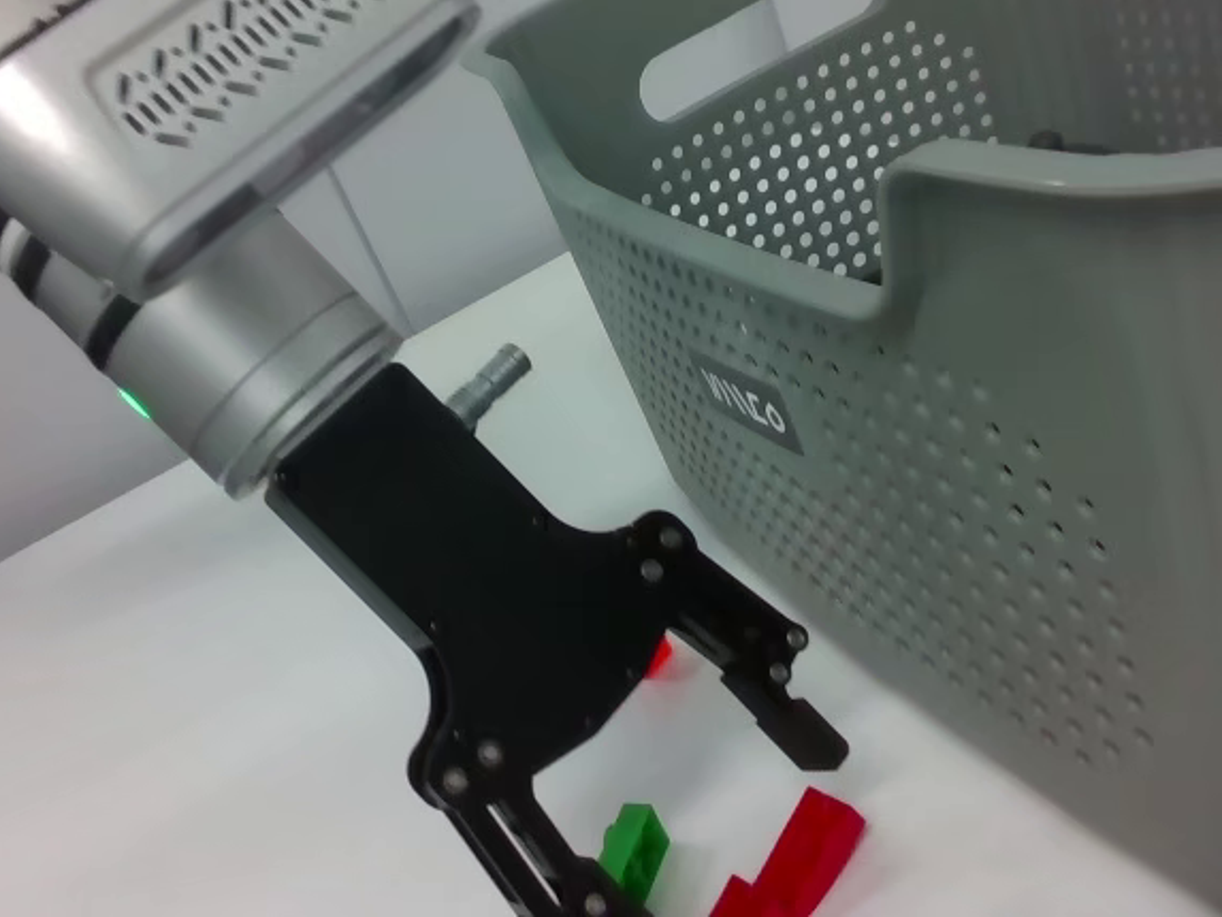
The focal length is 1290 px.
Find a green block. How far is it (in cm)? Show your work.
Pixel: (636, 843)
Opposite edges: (603, 838), (663, 862)
Size in the image = sqrt((663 - 603)**2 + (862 - 838)**2) = 65 px
Physical size ~ 1.8 cm
Depth = focal length * physical size / size in the image = 1290 * 1.8 / 65 = 35.7 cm
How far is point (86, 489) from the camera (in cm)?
77.1
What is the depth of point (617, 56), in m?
0.47
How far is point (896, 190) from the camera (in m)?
0.21
